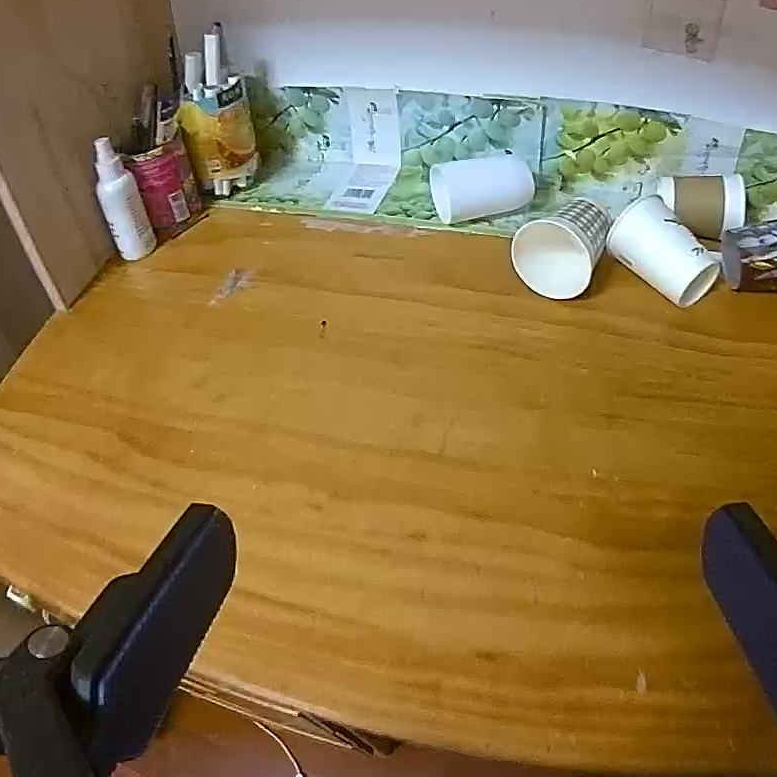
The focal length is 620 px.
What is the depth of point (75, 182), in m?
0.501
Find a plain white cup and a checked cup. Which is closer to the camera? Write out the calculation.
Plain white cup: pixel (483, 189), depth ≈ 57.1 cm
Checked cup: pixel (561, 249), depth ≈ 49.7 cm
Compare the depths: 49.7 < 57.1
Closer to the camera: checked cup
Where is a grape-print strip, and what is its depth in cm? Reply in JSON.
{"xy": [591, 139], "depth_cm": 60.2}
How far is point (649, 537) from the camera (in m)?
0.365
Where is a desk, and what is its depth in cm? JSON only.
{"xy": [461, 434], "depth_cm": 42.4}
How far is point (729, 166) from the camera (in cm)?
58.2
